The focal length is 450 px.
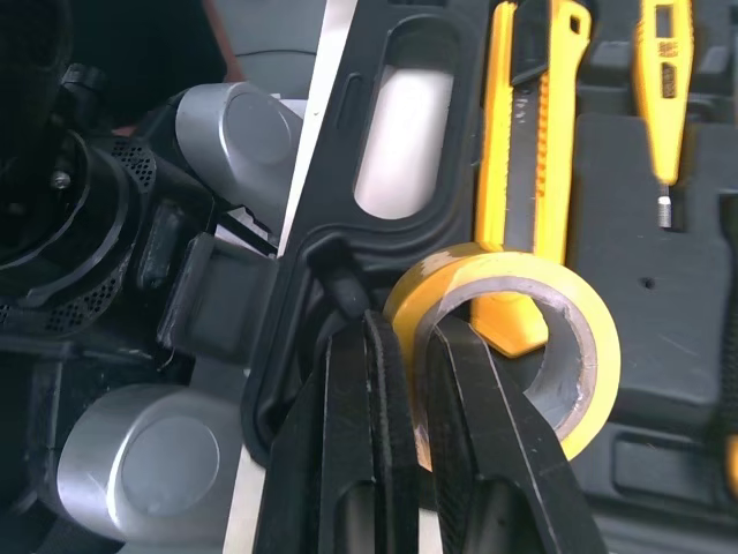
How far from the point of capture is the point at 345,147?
0.150 metres

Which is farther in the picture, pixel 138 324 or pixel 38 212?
pixel 138 324

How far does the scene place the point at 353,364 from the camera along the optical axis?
0.243ft

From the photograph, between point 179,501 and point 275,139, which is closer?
point 179,501

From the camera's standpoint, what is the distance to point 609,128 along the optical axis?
0.484 ft

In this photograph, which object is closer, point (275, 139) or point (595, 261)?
point (595, 261)

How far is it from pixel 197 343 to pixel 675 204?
0.471ft

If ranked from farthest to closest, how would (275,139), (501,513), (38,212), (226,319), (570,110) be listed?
1. (275,139)
2. (38,212)
3. (570,110)
4. (226,319)
5. (501,513)

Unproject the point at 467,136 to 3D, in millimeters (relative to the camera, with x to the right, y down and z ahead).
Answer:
(33, -47, 150)

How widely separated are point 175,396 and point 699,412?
0.247 metres

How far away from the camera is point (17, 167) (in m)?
0.175

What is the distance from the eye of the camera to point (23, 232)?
0.653 feet

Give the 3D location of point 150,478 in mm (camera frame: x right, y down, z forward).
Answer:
(-115, 107, 238)

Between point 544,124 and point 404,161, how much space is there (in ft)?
0.161

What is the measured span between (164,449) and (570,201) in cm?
23.4

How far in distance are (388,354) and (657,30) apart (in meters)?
0.164

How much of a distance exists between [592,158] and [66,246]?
22.5 centimetres

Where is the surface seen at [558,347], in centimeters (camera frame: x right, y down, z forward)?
(4.3, 1.6, 10.2)

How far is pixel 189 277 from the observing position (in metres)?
0.118

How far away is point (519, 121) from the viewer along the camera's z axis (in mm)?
154

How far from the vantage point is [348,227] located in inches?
5.53

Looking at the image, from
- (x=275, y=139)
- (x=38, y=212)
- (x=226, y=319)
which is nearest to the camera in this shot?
(x=226, y=319)

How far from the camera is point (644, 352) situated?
121 millimetres
